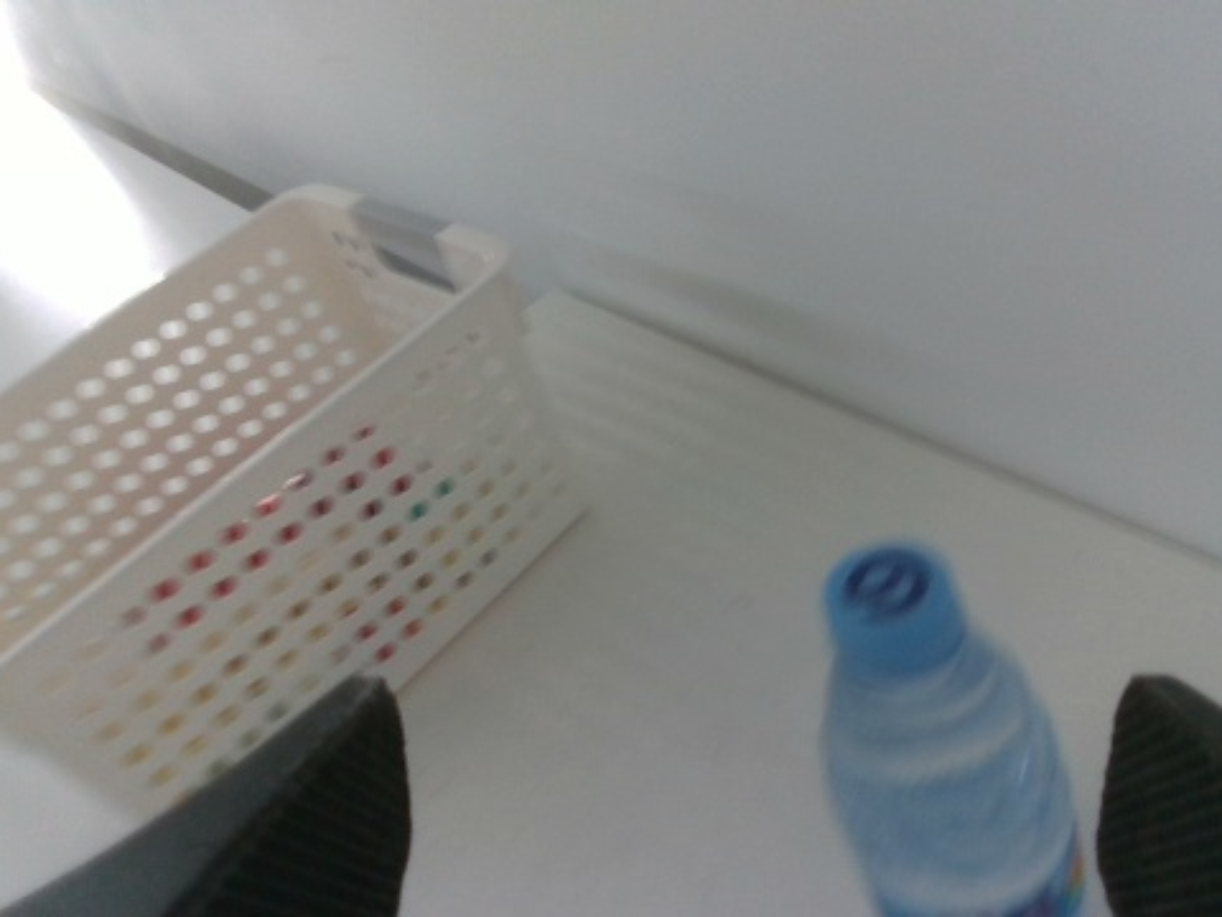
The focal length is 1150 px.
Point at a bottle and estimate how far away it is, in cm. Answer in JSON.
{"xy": [948, 790], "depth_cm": 27.3}
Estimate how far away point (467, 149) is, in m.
0.66
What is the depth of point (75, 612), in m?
0.38
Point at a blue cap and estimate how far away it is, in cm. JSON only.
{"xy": [887, 597], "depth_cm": 28.1}
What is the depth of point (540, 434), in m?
0.51
